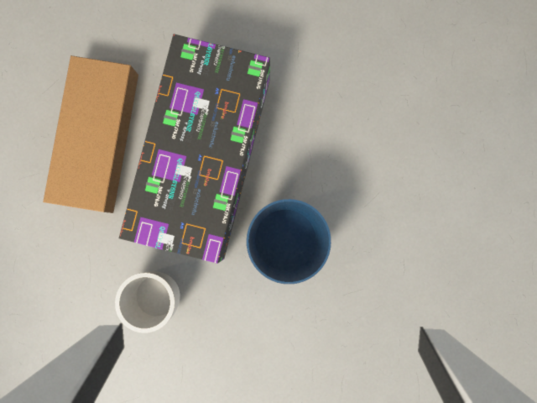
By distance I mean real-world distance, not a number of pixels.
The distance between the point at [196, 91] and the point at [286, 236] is 0.175 meters.
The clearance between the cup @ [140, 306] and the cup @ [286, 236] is 0.082 meters.
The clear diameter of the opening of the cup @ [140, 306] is 0.049 meters.
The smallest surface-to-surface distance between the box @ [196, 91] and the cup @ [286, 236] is 0.020 meters.
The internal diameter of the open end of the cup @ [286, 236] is 0.072 meters.
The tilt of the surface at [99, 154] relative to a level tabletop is 0 degrees.
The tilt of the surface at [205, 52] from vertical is 90 degrees.
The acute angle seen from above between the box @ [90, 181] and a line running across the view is 81 degrees.
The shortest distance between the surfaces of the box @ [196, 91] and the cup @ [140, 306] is 0.026 meters.
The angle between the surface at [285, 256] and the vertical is 90 degrees.
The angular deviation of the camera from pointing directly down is 3 degrees.
